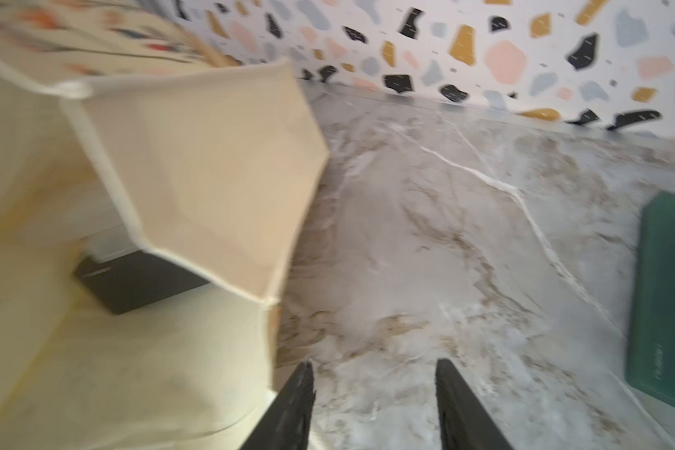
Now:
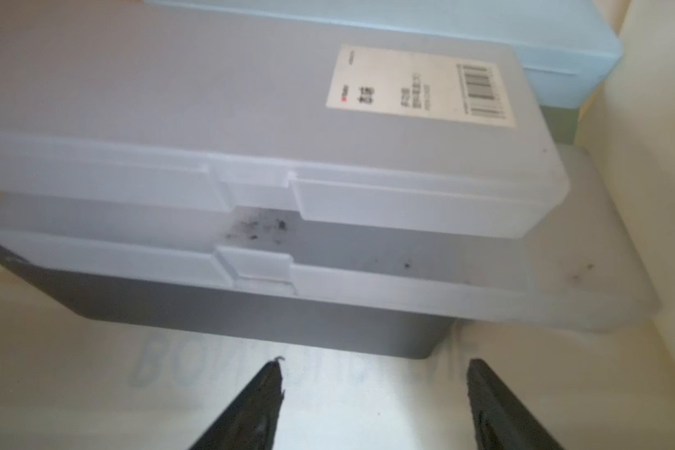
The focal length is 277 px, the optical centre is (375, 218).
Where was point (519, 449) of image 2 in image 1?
on the gripper
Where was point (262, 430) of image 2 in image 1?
on the gripper
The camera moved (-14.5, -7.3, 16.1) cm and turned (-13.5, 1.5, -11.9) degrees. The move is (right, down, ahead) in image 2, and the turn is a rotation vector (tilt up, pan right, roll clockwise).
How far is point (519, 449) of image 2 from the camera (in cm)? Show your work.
Same point in image 1: it moves with the camera, so can't triangulate
Depth by eye ≈ 6.3 cm
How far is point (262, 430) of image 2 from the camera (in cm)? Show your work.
Same point in image 1: it moves with the camera, so can't triangulate
Depth by eye ≈ 8.1 cm
